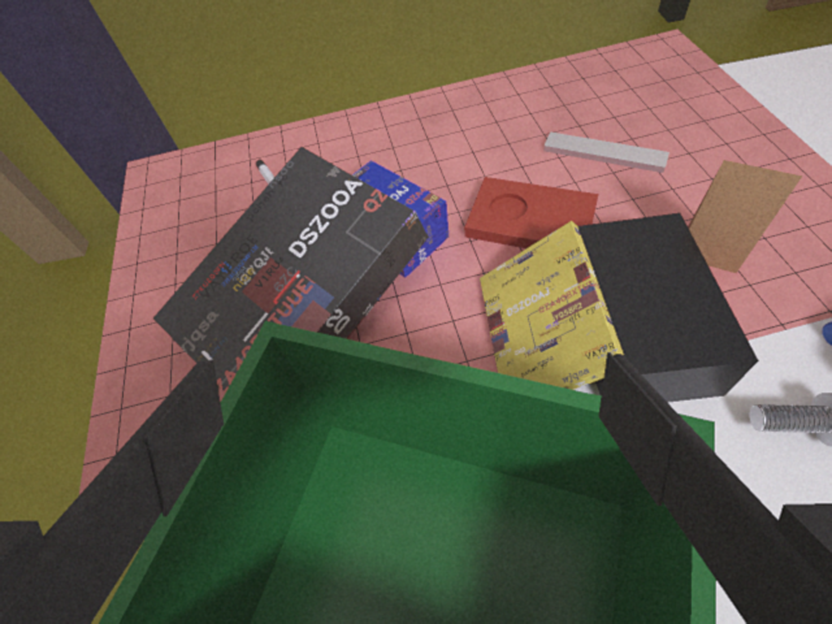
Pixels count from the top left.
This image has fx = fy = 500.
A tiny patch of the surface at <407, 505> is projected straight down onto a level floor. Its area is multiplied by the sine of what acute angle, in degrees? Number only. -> 90
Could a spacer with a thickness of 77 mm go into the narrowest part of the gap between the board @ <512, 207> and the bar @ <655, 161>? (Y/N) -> N
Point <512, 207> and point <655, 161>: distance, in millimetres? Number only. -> 134
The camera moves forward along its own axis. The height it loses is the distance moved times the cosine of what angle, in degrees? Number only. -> 35
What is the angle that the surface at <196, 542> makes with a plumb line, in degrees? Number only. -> 0
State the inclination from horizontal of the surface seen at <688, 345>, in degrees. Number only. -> 0
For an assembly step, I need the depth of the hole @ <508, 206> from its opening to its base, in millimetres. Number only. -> 5
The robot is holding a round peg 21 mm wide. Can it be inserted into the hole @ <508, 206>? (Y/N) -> Y
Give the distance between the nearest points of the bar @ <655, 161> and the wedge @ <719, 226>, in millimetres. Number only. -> 76
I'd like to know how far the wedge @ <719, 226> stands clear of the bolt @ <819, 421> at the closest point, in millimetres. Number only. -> 104
